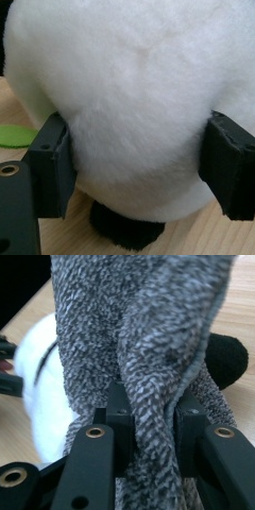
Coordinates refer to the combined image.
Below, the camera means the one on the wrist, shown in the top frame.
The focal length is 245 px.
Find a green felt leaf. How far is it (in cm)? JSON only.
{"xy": [1, 136], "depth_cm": 14.6}
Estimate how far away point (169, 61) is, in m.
0.07
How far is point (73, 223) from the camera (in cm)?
13.2
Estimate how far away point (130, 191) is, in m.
0.09
